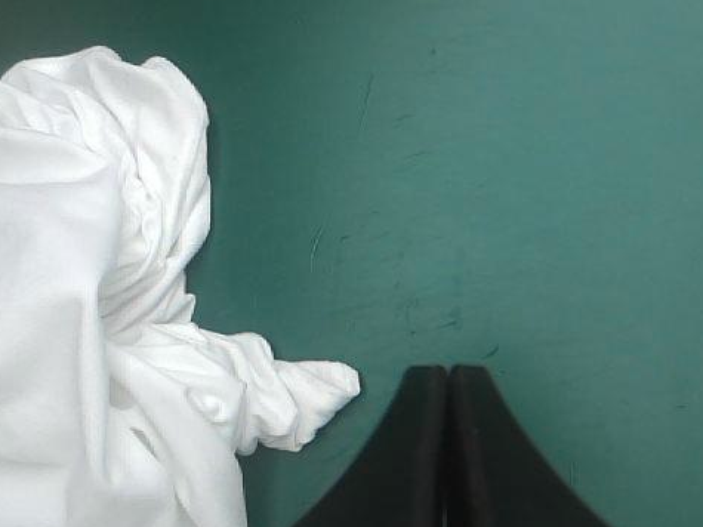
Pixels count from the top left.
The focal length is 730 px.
- end effector to the T-shirt at [70, 351] axial: 0.165 m
